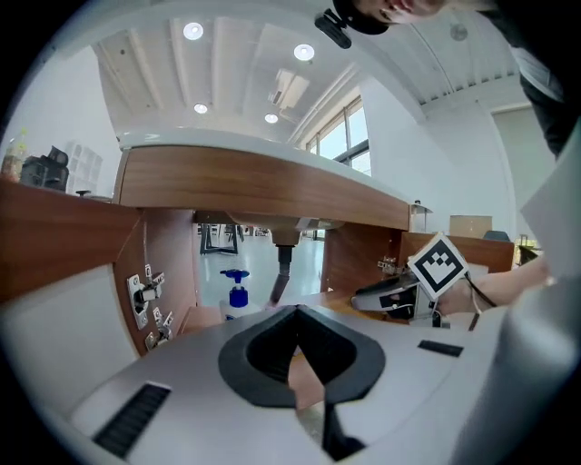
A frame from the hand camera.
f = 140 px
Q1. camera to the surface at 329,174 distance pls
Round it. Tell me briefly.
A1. The surface at 329,174 has a depth from the camera of 19 cm.

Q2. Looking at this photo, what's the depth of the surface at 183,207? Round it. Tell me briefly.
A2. In this image, the depth of the surface at 183,207 is roughly 12 cm.

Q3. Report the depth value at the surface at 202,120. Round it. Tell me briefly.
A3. The depth of the surface at 202,120 is 468 cm.

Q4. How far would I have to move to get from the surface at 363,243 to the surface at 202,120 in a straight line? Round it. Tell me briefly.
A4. Between the surface at 363,243 and the surface at 202,120, the distance is 833 cm.

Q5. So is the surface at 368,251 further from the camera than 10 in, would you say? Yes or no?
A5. yes

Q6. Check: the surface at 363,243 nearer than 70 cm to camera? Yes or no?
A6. yes

